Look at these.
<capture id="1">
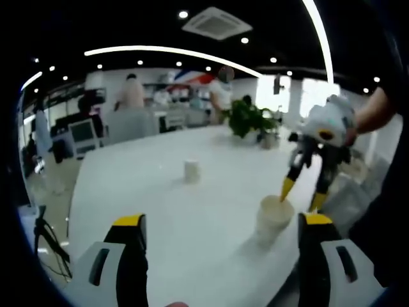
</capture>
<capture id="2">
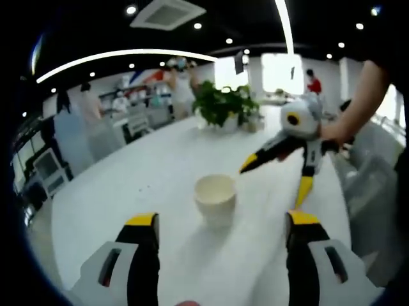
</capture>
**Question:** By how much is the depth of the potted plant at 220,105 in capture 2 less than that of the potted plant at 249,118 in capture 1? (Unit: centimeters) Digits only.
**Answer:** 14.0

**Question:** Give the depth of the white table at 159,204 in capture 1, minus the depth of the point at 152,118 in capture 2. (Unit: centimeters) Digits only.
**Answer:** -218.1

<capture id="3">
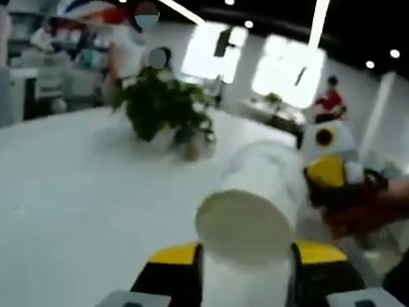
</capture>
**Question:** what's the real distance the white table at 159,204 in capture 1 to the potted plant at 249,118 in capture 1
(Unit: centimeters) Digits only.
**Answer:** 68.2

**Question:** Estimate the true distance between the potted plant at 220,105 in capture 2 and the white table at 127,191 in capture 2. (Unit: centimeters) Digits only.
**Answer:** 56.9

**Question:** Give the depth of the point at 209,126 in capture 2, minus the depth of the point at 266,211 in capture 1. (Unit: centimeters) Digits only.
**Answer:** 73.8

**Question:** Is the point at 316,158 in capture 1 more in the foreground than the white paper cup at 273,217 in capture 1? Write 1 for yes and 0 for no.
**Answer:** 0

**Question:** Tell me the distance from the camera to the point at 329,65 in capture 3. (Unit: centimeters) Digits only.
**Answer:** 435.5

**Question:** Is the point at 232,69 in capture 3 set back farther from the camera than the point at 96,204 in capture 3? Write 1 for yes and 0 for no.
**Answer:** 1

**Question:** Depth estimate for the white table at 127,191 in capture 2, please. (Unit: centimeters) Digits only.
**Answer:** 38.2

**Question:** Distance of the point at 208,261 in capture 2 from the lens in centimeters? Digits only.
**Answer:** 19.5

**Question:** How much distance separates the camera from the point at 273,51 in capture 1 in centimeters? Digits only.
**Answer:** 308.6

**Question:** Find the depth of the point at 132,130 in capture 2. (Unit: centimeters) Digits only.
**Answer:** 225.5

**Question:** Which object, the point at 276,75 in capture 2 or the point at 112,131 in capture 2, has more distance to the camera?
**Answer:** point at 276,75 in capture 2

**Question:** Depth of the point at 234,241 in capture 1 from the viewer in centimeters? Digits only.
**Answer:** 26.9

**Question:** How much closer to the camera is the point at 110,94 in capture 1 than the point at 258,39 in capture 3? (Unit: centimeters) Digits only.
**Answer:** 171.6

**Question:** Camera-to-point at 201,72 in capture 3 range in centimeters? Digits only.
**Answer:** 562.0

